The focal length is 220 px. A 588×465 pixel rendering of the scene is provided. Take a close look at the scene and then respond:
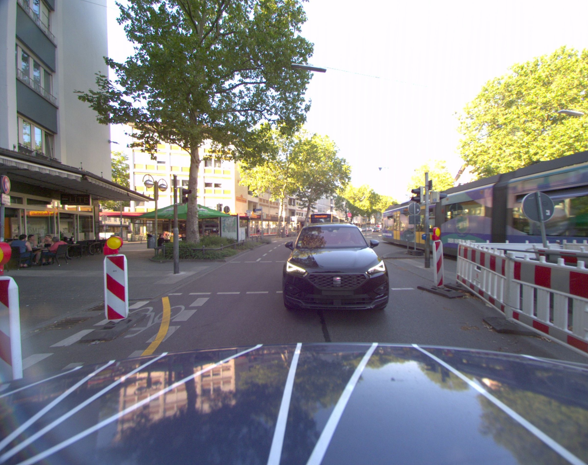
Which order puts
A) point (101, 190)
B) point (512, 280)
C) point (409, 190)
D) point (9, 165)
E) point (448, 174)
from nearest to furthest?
1. point (512, 280)
2. point (9, 165)
3. point (101, 190)
4. point (448, 174)
5. point (409, 190)

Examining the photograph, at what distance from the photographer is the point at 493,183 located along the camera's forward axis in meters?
7.62

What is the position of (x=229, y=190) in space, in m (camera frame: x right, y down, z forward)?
(-9.27, -5.96, 32.24)

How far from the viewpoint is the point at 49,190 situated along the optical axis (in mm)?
11250

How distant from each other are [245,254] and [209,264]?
3.52m

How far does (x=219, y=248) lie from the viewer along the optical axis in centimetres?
1164

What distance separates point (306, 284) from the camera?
3.45 m

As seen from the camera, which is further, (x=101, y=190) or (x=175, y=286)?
(x=101, y=190)

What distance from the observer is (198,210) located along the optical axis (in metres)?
12.0

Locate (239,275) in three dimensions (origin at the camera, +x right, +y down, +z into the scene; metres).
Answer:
(-1.89, 1.51, 7.91)

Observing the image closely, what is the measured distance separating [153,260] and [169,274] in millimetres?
3148

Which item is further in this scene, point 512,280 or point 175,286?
point 175,286

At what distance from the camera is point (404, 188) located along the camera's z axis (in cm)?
6079

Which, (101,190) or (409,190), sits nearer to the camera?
(101,190)

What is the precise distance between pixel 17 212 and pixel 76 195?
12.7 feet

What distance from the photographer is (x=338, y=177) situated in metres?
41.2

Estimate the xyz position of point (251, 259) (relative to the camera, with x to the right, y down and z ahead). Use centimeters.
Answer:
(-218, 139, 1148)

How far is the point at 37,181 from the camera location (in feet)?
30.6

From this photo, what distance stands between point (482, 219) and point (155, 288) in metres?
10.9

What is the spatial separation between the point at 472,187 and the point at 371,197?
71996 millimetres

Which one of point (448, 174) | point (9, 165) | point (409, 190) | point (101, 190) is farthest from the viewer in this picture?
point (409, 190)

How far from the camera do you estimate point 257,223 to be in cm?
4174

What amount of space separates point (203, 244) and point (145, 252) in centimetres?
648
